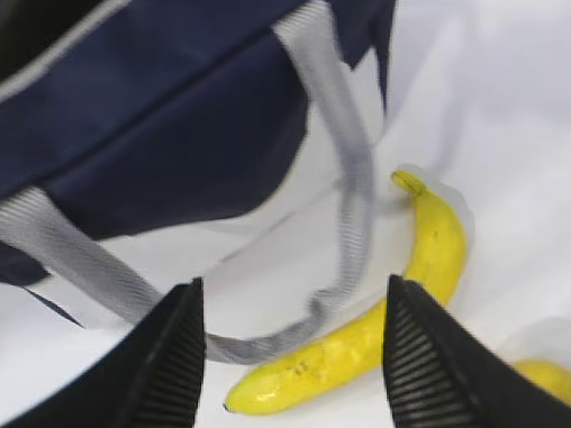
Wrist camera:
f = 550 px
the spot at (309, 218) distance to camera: 0.375 m
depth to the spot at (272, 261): 0.372 m
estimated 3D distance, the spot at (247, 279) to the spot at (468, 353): 0.289 m
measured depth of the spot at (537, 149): 0.379 m
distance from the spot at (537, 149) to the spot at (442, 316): 0.322 m
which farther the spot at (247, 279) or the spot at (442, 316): the spot at (247, 279)
